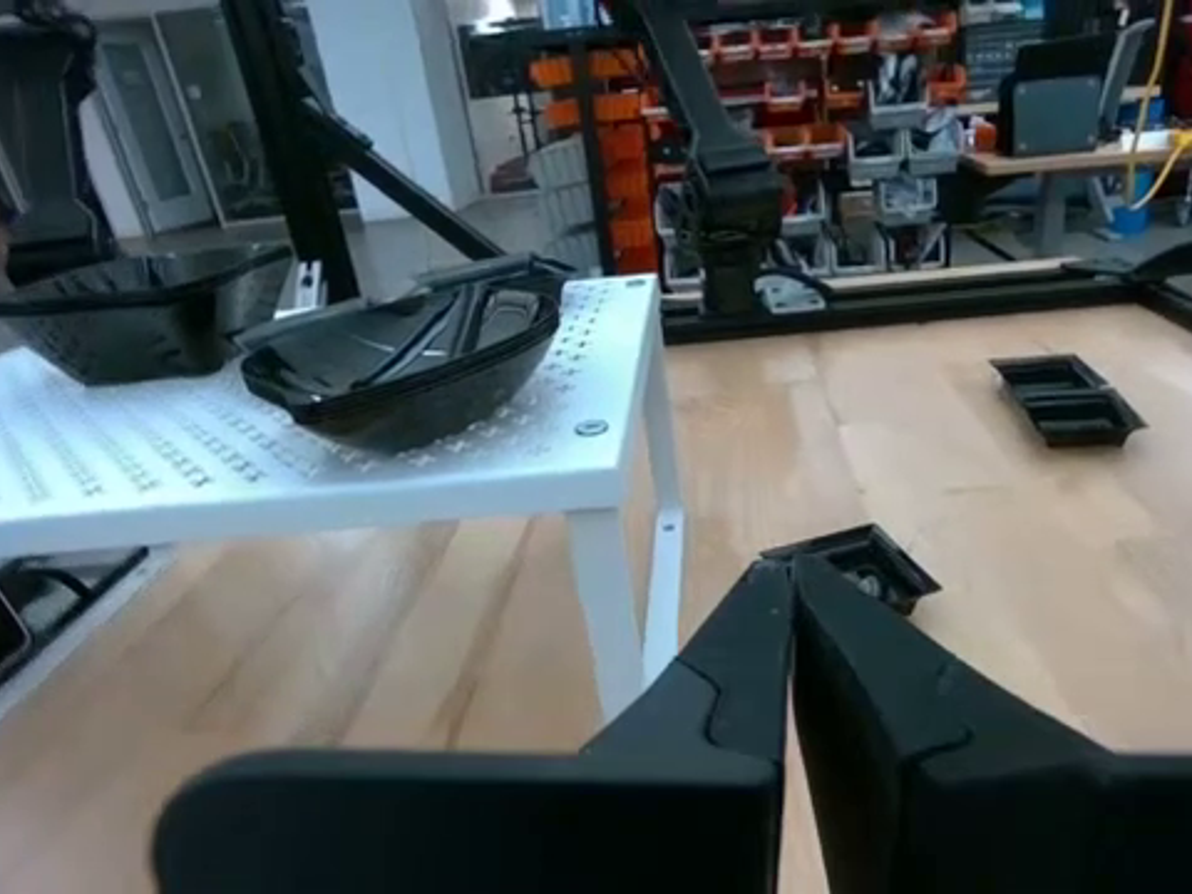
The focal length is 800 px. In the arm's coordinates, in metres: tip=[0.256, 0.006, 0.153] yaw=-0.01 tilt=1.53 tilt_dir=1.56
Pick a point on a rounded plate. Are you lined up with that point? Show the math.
Rounded plate: at (408, 353)
Where the gripper would land if it went straight down: below the image
Error right in the image ≈ -0.093 m
Error up in the image ≈ 0.126 m
Image right, in the arm's axes = (cos(yaw), sin(yaw)) = (cos(-0.01), sin(-0.01)) = (1.000, -0.010)
Image up, in the arm's axes = (-sin(yaw), cos(yaw)) = (0.010, 1.000)
Move = error right × image right + error up × image up = -0.093 × (1.000, -0.010) + 0.126 × (0.010, 1.000) = (-0.092, 0.127) m
Goal = tip + move = (0.256, 0.006) + (-0.092, 0.127) = (0.164, 0.133) m
Length of the move = √((-0.092)² + 0.127²) = 0.157 m
Lined up (within 0.02 m)? 0.157 ≥ 0.02, so no
